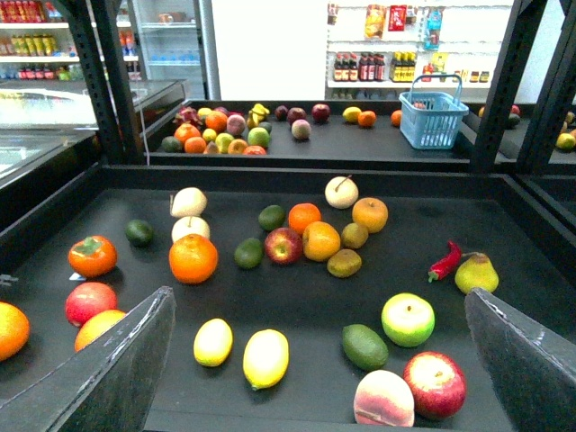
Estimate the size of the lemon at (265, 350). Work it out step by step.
Physical span ≈ 8.2 cm
Edge pixels: (265, 329), (265, 387)
Apparent span = 387 − 329 = 58 px
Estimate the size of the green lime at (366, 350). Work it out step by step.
Physical span ≈ 7.9 cm
Edge pixels: (344, 327), (382, 366)
Apparent span = √((382 − 344)² + (366 − 327)²) = 54 px
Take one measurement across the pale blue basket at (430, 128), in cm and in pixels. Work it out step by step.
Physical span ≈ 22.5 cm
Edge pixels: (403, 112), (468, 110)
Apparent span = √((468 − 403)² + (112 − 110)²) = 65 px
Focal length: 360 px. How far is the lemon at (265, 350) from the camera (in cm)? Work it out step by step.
Depth = focal length × physical span / apparent span = 360 × 8.2 / 58 = 50.9 cm
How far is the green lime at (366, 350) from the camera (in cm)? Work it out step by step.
Depth = focal length × physical span / apparent span = 360 × 7.9 / 54 = 52.7 cm
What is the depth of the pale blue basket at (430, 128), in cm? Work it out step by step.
Depth = focal length × physical span / apparent span = 360 × 22.5 / 65 = 124.6 cm
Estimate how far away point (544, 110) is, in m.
0.91
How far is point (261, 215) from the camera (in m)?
0.88
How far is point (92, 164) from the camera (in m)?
1.06
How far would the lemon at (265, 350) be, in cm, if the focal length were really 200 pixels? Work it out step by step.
Depth = focal length × physical span / apparent span = 200 × 8.2 / 58 = 28.3 cm
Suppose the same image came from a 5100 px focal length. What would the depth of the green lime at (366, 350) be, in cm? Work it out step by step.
Depth = focal length × physical span / apparent span = 5100 × 7.9 / 54 = 746.1 cm
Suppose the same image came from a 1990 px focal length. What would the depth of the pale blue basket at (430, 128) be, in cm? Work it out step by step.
Depth = focal length × physical span / apparent span = 1990 × 22.5 / 65 = 688.8 cm
